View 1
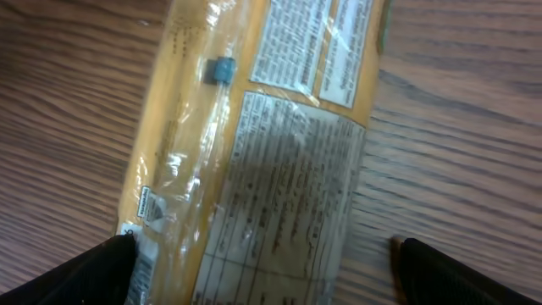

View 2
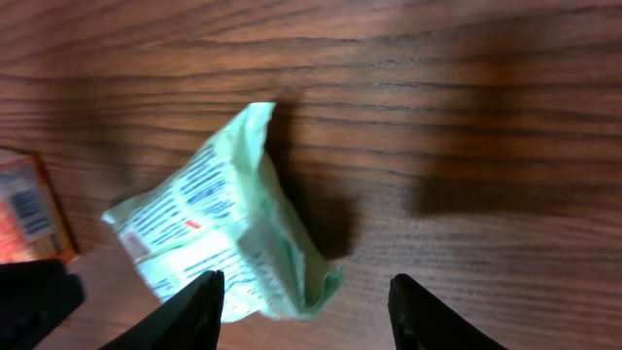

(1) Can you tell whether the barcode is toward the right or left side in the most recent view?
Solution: Left
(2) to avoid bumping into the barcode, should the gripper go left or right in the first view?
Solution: Right
